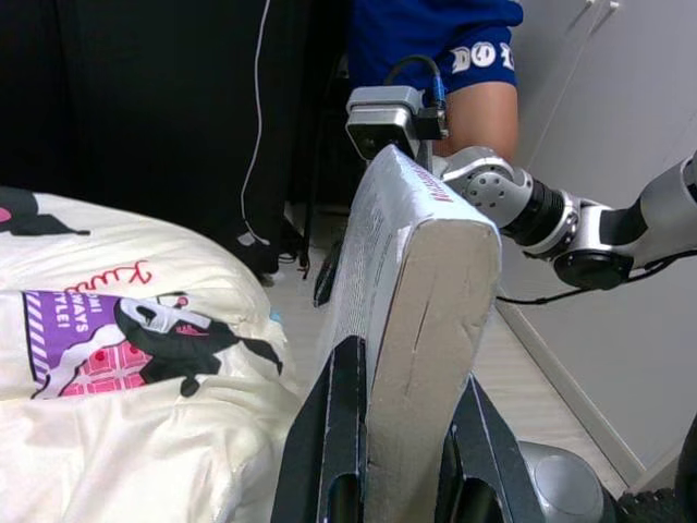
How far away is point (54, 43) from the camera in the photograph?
2.853ft

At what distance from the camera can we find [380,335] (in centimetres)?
7.0

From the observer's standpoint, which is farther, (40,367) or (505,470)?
(40,367)

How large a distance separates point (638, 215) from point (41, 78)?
3.492 feet

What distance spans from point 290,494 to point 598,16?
52.93 inches

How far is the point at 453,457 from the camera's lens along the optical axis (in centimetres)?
7.0

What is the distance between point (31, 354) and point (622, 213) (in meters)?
0.514

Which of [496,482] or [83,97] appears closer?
[496,482]

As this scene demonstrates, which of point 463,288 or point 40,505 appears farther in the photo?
point 40,505

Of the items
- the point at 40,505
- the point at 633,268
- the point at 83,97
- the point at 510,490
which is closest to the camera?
the point at 510,490

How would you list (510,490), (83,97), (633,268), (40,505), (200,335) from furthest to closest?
(83,97)
(200,335)
(633,268)
(40,505)
(510,490)

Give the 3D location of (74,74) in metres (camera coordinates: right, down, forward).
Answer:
(-0.561, -0.378, 0.897)

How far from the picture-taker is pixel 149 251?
0.631 metres

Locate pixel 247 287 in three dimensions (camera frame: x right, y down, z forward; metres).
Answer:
(-0.153, 0.039, 0.660)

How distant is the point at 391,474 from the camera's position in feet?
0.246

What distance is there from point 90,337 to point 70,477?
0.125m

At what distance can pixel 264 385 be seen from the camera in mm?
470

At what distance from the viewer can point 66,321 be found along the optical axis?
0.401m

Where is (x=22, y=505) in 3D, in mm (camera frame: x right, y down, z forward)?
(-223, 166, 302)

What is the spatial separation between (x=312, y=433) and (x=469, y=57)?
1.043 meters

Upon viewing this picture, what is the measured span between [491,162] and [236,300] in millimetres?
388

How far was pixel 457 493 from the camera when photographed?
66 millimetres

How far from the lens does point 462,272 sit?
0.216 ft
